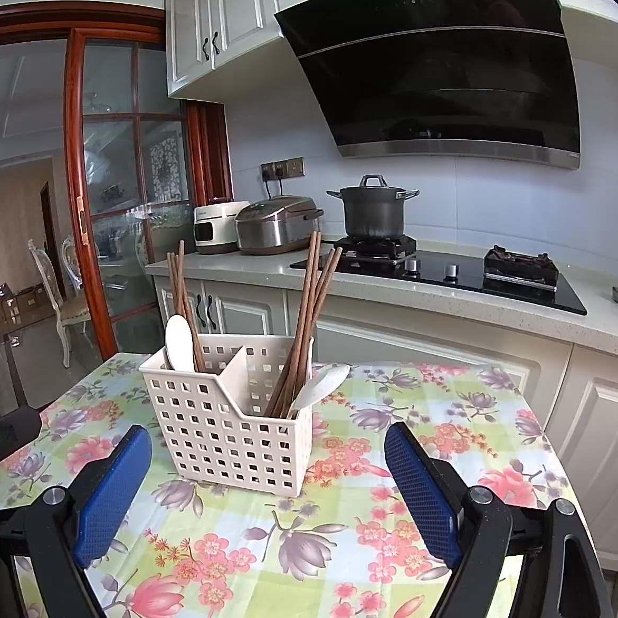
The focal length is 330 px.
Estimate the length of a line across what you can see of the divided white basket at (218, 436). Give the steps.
True span ≈ 16.1 cm
Opposite edges: (224, 484), (226, 334)
Apparent span = √((226 - 224)² + (484 - 334)²) = 150 px
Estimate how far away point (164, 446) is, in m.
0.40
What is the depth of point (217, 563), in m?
0.24
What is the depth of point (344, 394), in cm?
48.3
